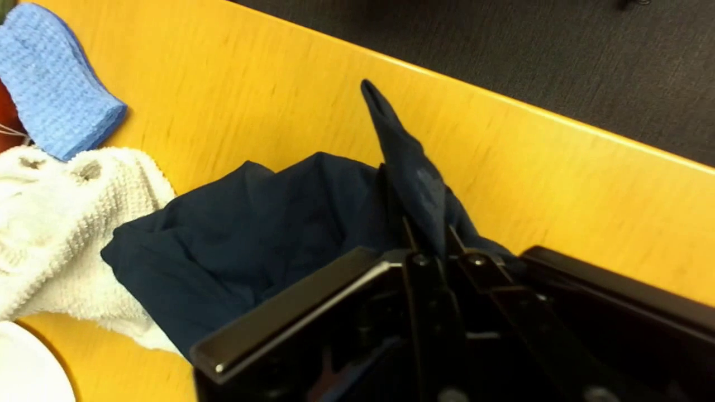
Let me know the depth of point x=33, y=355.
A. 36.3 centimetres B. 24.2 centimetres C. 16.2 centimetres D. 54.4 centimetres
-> A. 36.3 centimetres
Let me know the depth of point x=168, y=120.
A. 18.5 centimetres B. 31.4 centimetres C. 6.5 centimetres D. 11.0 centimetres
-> B. 31.4 centimetres
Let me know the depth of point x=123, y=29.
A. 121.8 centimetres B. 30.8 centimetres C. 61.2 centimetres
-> B. 30.8 centimetres
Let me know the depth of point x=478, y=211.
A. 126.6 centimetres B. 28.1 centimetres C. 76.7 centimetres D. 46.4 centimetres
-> B. 28.1 centimetres
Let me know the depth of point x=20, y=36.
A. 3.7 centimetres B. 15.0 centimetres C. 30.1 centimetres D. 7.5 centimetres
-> C. 30.1 centimetres
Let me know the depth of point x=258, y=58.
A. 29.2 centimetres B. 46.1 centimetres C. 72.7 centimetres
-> A. 29.2 centimetres
